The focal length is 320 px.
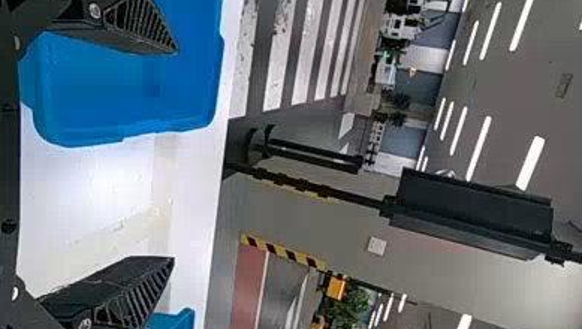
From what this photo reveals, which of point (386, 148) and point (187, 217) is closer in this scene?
point (187, 217)

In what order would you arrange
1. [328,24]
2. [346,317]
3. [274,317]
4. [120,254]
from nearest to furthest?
[120,254]
[328,24]
[274,317]
[346,317]

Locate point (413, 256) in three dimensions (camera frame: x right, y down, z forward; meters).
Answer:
(0.941, 0.708, 2.468)

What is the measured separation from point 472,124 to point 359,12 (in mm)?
3399

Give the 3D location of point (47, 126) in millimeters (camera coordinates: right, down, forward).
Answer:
(-182, -28, 240)

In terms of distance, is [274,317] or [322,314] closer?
[274,317]

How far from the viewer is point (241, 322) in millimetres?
3623

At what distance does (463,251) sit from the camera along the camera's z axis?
2348mm

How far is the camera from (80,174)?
14.35 inches

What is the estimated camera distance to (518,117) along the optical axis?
4536 millimetres

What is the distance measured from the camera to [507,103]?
5.112 metres

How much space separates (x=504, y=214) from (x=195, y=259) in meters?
1.542

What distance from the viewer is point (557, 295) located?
7.230ft

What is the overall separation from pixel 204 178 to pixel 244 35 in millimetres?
1796

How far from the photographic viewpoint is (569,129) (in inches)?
126.13

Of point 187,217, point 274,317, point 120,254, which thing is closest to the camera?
point 120,254

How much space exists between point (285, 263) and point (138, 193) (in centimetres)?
473.2

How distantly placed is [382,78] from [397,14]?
168.3cm

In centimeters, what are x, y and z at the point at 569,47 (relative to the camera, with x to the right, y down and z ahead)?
(315.4, -133.4, 364.0)

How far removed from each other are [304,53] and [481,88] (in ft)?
17.332

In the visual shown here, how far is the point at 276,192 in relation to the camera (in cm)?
273.1

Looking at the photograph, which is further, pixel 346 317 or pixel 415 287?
pixel 346 317

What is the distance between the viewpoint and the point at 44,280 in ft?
1.163
